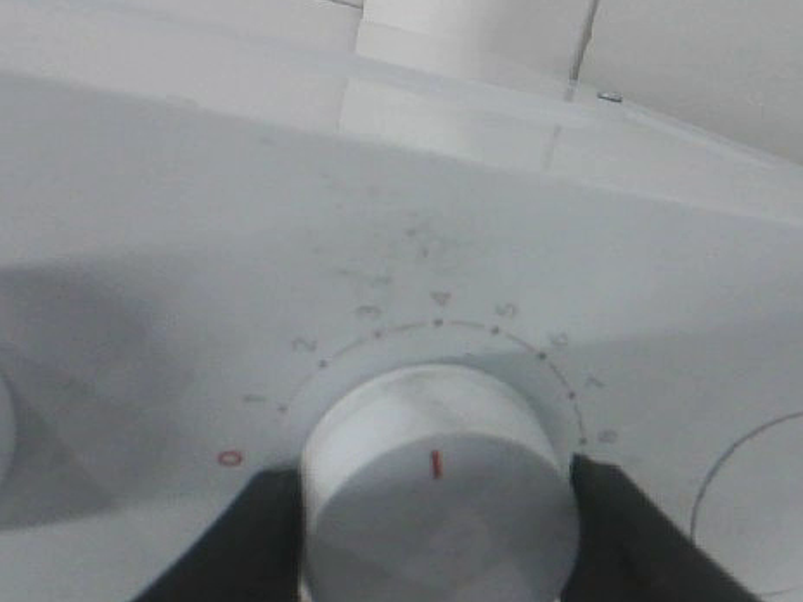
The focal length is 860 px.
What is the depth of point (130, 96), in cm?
10.1
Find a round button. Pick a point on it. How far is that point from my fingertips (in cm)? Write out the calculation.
Where the fingertips would meet: pixel (430, 531), depth ≈ 12.0 cm
Round button: pixel (442, 523), depth ≈ 10.8 cm
Ahead = object depth − fingertip depth = 10.8 − 12.0 = -1.2 cm
Right of the fingertips ≈ 0.1 cm
Down from the fingertips ≈ -0.4 cm
Straight-line distance = √(ahead² + right² + down²) = √((-1.2)² + 0.1² + (-0.4)²) = 1.3 cm
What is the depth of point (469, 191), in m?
0.113
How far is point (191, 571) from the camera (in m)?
0.087
